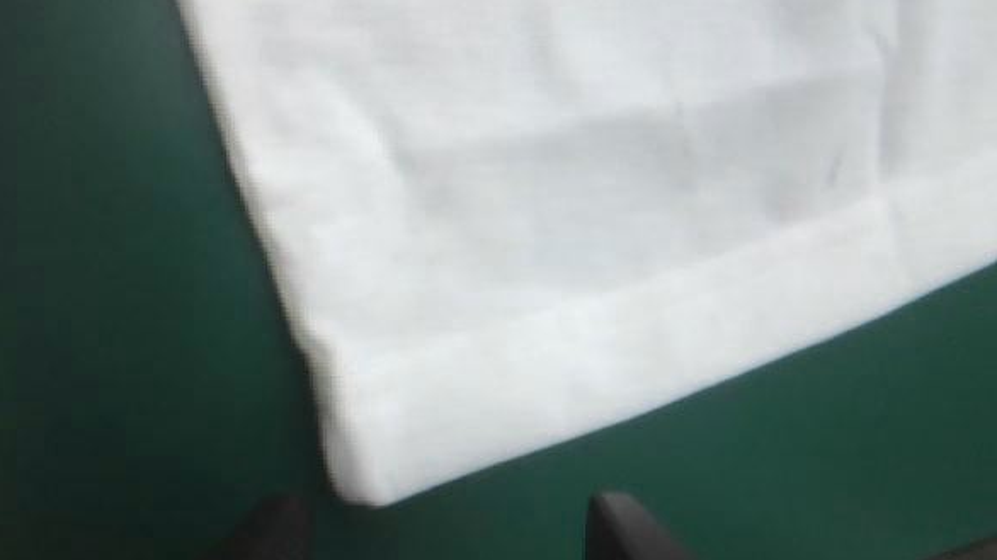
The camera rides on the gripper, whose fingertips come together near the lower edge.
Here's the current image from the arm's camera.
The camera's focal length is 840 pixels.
Q1. how far in front of the tool tip is the cloth @ (557, 196), along the approach
a. 0.025 metres b. 0.048 metres
A1. b

Q2. The cloth @ (557, 196), left or right of the fingertips, and how much?
A2. 0.019 metres to the right

Q3. To have my jaws aim straight at the cloth @ (557, 196), which way in my camera view: up or down?
a. down b. up
A3. b

